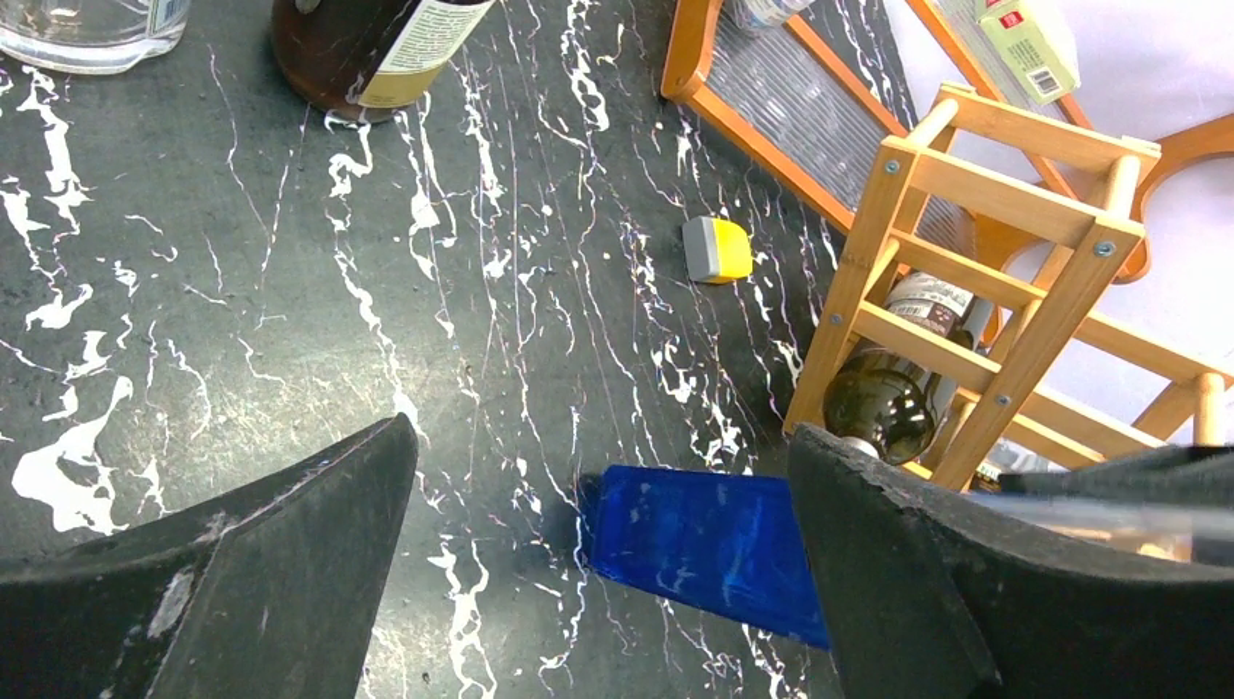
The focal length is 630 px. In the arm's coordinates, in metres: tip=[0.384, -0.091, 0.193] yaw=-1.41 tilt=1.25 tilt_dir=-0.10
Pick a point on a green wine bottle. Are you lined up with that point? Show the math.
Green wine bottle: pixel (888, 396)
Spot straight below the gripper: (354, 479)
Gap right in the picture ≈ 0.295 m
Gap up in the picture ≈ 0.062 m
Picture right, in the arm's axes = (cos(yaw), sin(yaw)) = (cos(-1.41), sin(-1.41)) = (0.160, -0.987)
Picture up, in the arm's axes = (-sin(yaw), cos(yaw)) = (0.987, 0.160)
Move = gap right × picture right + gap up × picture up = 0.295 × (0.160, -0.987) + 0.062 × (0.987, 0.160) = (0.108, -0.281) m
Target = tip + move = (0.384, -0.091) + (0.108, -0.281) = (0.492, -0.372) m
Distance to move = √(0.108² + (-0.281)²) = 0.301 m
Lined up (within 0.02 m)? 0.301 ≥ 0.02, so no
